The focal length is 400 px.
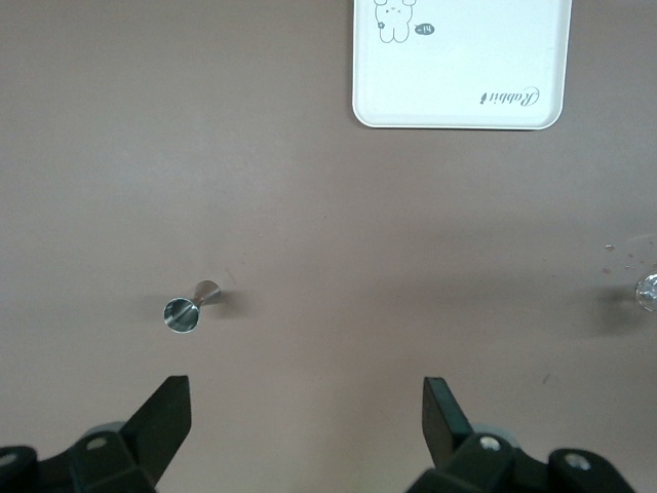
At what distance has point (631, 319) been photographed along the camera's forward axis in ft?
2.085

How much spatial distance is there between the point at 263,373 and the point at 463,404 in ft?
1.098

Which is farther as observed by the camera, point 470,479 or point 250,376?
point 250,376

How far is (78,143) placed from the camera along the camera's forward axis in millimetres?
596

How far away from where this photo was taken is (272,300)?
24.87 inches

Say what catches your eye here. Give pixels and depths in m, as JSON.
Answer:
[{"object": "jigger", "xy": [188, 309], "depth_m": 0.524}]

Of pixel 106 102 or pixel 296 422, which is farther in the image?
pixel 296 422

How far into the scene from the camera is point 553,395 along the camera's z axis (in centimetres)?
65.4

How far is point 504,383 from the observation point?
0.651 metres

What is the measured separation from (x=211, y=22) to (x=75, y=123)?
255 millimetres

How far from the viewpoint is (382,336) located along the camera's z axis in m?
0.640

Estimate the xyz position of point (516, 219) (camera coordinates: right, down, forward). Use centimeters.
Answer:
(28.6, -4.9, 61.3)

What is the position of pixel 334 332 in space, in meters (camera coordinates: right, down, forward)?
(0.004, 0.130, 0.639)

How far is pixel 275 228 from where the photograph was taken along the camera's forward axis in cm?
61.6

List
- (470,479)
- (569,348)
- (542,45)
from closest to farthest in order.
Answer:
1. (470,479)
2. (542,45)
3. (569,348)

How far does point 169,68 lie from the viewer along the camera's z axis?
581 millimetres

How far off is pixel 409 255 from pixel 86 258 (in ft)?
1.662

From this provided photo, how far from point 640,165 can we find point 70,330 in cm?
93.1
